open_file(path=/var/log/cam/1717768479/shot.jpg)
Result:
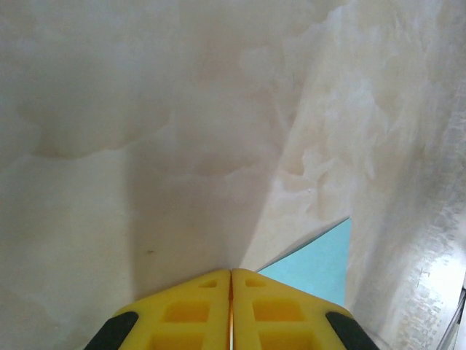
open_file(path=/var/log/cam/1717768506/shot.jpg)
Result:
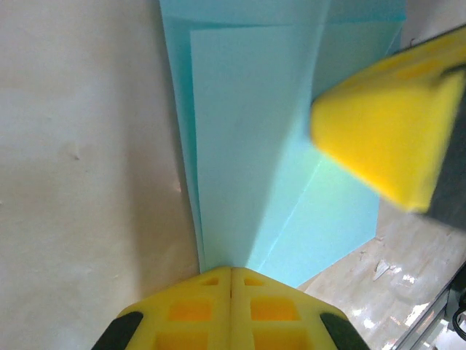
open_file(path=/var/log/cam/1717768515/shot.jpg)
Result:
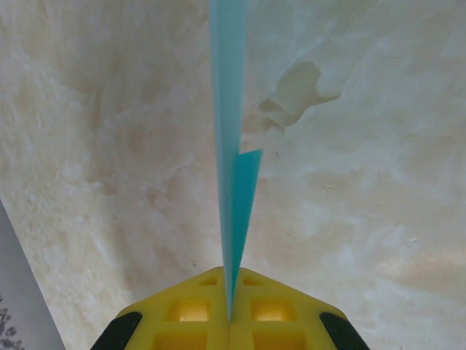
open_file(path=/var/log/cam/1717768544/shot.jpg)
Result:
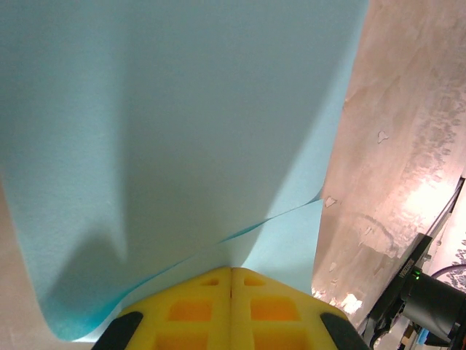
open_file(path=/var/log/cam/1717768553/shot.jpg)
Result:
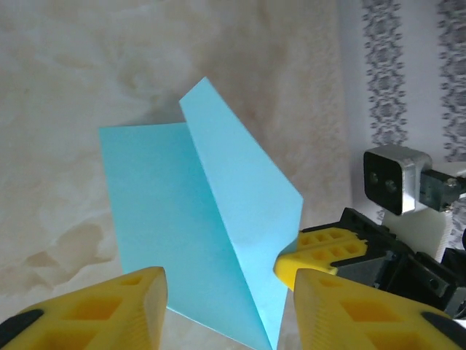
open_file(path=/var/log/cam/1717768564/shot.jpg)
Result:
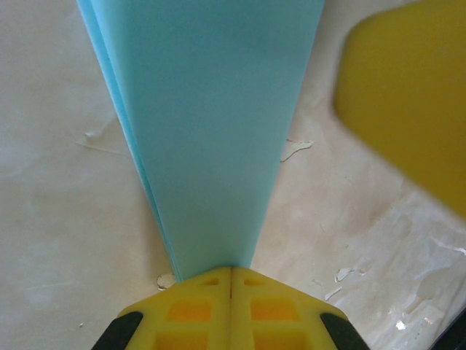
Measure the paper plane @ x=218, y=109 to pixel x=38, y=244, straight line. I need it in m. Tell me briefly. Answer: Around 0.052m.
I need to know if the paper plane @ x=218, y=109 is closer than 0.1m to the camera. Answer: Yep
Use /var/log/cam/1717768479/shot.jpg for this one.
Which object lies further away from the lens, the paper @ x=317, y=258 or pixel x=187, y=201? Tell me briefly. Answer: Farther: the paper @ x=317, y=258
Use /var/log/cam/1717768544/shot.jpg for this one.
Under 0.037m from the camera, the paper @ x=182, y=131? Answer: Nope
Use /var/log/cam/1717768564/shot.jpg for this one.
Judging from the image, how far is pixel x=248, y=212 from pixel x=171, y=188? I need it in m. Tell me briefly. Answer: ~0.027m
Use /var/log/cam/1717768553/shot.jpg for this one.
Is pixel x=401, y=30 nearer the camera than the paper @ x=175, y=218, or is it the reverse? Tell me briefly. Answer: The paper @ x=175, y=218, by the look of it.
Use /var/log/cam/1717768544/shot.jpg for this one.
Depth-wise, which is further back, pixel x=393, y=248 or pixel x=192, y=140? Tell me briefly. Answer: Farther: pixel x=393, y=248
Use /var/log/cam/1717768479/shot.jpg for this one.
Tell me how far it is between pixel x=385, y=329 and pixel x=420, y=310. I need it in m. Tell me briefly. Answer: About 0.114m, straight-line.
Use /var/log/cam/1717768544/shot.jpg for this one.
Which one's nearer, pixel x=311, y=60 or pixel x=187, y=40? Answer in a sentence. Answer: I'd say pixel x=187, y=40.
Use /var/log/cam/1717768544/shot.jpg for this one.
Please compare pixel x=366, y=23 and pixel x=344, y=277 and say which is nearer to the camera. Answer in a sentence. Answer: I'd say pixel x=366, y=23.
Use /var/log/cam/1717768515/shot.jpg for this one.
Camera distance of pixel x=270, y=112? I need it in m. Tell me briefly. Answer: Estimated at 0.169m.
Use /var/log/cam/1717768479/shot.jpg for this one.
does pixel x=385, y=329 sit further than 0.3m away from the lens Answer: Nope
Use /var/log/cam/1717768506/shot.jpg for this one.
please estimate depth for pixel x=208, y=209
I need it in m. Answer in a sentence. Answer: The camera is 0.081m from pixel x=208, y=209.
